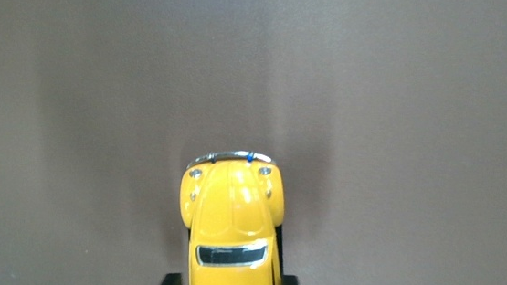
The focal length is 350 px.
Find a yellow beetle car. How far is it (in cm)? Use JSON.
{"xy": [232, 200], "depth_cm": 14.7}
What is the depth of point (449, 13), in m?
0.164
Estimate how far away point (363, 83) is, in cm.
16.7
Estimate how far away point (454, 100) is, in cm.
16.9
